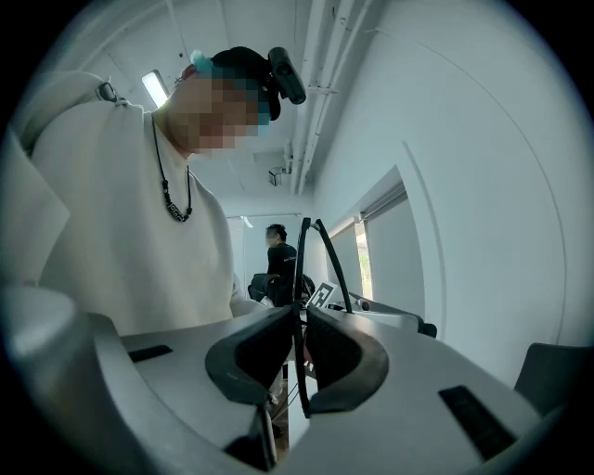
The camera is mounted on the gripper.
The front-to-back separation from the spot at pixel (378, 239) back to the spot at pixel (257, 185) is 1.52 m.
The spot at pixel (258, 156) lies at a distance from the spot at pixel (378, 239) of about 2.85 m.
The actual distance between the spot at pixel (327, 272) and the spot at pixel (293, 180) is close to 1.73 m.
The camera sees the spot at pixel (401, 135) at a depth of 0.58 m.
